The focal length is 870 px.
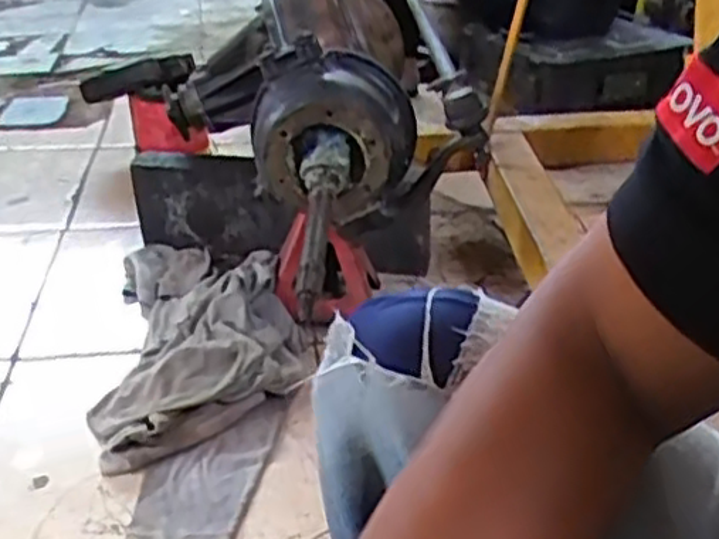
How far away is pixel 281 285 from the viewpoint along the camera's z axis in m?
1.12

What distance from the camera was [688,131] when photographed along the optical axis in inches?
11.76

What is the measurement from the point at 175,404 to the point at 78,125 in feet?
2.68

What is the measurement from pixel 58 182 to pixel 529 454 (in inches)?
53.11

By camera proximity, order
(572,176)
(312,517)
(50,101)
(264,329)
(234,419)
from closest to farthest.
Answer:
(312,517) → (234,419) → (264,329) → (572,176) → (50,101)

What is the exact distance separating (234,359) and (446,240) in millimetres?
448

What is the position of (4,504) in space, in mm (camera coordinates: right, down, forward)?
(-366, 242, 897)

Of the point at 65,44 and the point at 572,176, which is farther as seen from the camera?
the point at 65,44

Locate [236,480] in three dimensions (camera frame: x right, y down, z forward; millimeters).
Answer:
(-132, 225, 931)

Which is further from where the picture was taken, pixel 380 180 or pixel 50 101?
pixel 50 101

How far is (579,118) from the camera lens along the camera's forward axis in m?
1.32

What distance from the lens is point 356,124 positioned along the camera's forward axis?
87.8 cm

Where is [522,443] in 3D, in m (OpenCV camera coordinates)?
(0.061, 0.065, 0.328)

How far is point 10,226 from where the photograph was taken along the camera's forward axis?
1453 mm

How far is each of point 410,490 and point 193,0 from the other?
1737 mm

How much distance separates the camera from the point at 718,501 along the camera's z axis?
0.39 m

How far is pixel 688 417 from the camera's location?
0.35 meters

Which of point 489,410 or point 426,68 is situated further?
point 426,68

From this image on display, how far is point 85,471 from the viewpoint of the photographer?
3.097ft

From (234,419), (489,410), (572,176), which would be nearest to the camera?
(489,410)

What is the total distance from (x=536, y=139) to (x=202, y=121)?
478 millimetres

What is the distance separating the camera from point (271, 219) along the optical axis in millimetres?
1251

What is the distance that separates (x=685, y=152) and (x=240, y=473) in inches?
28.85
